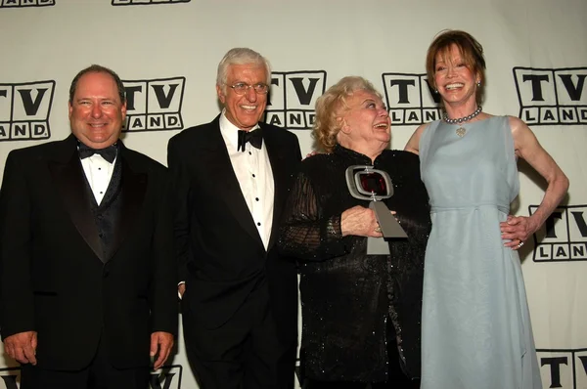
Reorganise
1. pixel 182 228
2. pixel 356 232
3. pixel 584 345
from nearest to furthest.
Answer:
1. pixel 356 232
2. pixel 182 228
3. pixel 584 345

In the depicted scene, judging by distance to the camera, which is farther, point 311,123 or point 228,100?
point 311,123

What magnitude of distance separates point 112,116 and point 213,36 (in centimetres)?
140

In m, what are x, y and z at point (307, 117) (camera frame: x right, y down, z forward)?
(0.09, -0.46, 3.74)

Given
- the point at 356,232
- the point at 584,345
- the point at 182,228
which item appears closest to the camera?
the point at 356,232

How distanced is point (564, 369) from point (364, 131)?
2223mm

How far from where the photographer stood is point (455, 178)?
2488 mm

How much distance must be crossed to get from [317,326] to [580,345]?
2.15 m

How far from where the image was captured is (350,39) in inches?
149

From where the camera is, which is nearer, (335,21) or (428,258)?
(428,258)

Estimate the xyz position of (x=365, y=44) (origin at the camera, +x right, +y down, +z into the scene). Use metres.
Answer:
(0.44, -0.91, 3.79)

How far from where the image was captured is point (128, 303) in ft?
7.83

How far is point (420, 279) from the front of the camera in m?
2.40

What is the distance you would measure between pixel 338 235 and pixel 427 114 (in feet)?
5.84

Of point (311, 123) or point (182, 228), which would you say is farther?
point (311, 123)

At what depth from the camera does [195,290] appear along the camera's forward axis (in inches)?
104

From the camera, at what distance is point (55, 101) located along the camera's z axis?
3.73 metres

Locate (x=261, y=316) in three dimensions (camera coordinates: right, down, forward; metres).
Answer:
(-0.13, 0.51, 2.62)

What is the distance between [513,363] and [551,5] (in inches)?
98.2

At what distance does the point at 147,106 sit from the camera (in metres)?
3.72

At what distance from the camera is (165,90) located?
3721 mm

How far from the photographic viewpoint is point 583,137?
3.78 m

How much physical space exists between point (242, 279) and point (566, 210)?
2.20m
